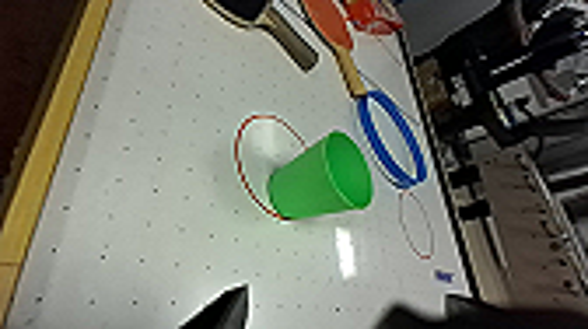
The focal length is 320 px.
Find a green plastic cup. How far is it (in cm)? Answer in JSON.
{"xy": [320, 187], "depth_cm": 27.6}
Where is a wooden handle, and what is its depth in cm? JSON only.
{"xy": [348, 68], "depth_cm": 56.1}
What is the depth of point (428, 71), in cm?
202.1
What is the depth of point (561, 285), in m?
1.629
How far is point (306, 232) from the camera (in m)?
0.349
